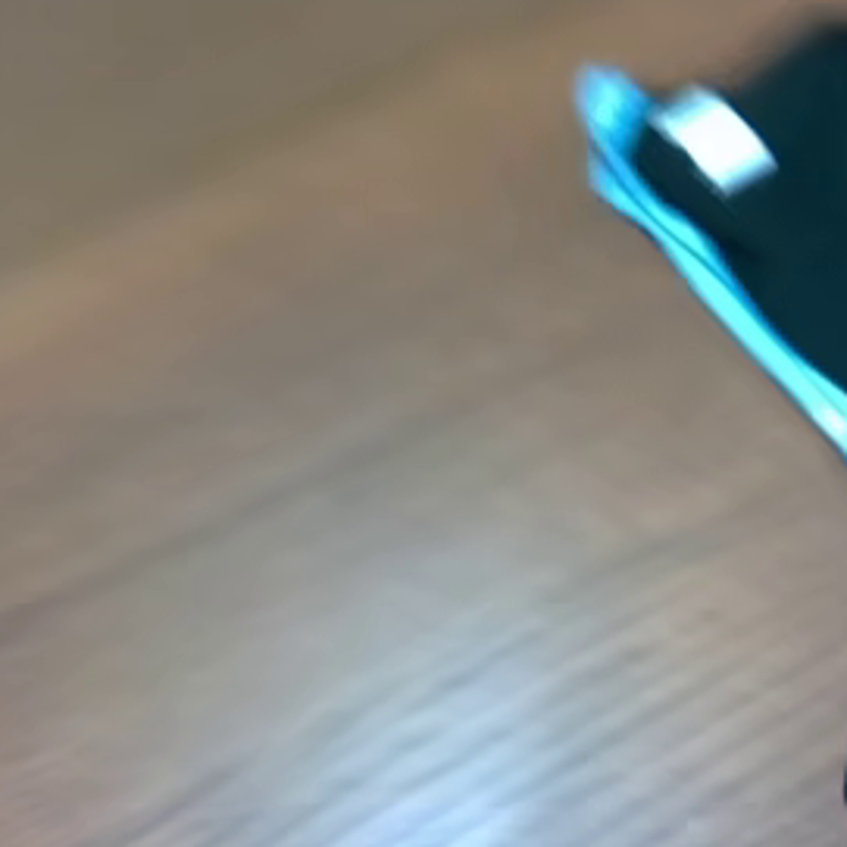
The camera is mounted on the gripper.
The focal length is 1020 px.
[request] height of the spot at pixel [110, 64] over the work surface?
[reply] Measured up from the work surface, the spot at pixel [110, 64] is at 7.1 cm.
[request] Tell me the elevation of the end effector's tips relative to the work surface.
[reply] To bring its tips level with the work surface, the hand must descend 24.9 cm.
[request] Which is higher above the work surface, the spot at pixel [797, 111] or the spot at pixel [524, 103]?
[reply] The one that's higher is the spot at pixel [797, 111].
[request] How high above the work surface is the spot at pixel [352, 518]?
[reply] Relative to the work surface, the height of the spot at pixel [352, 518] is 0.0 cm.
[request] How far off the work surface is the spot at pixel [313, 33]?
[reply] The spot at pixel [313, 33] is 3.7 cm above the work surface.
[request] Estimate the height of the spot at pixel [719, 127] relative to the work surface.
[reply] Measured up from the work surface, the spot at pixel [719, 127] is at 3.7 cm.
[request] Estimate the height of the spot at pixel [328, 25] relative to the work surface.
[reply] Relative to the work surface, the height of the spot at pixel [328, 25] is 3.7 cm.
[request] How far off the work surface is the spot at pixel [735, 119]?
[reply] Measured up from the work surface, the spot at pixel [735, 119] is at 3.6 cm.
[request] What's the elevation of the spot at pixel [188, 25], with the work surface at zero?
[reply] Relative to the work surface, the height of the spot at pixel [188, 25] is 7.0 cm.
